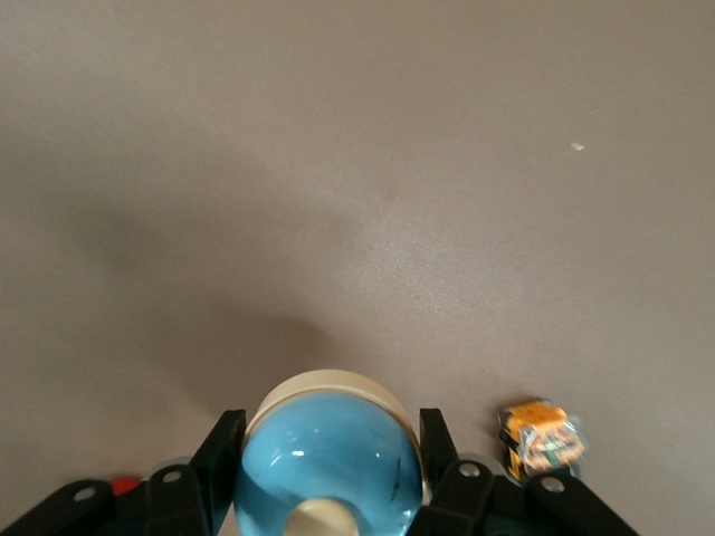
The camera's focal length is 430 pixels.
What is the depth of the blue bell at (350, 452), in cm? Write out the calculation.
Physical span ≈ 5.2 cm
Opposite edges: (242, 452), (419, 452)
Span in pixels = 419 - 242 = 177 px
Depth = focal length * physical span / span in pixels = 430 * 5.2 / 177 = 12.6 cm
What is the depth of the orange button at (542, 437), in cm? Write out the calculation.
Physical span ≈ 3.9 cm
Opposite edges: (503, 445), (579, 430)
Span in pixels = sqrt((579 - 503)^2 + (445 - 430)^2) = 77 px
Depth = focal length * physical span / span in pixels = 430 * 3.9 / 77 = 21.8 cm
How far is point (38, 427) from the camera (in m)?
0.211
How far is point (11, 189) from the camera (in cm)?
20.0
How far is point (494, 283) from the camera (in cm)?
23.2
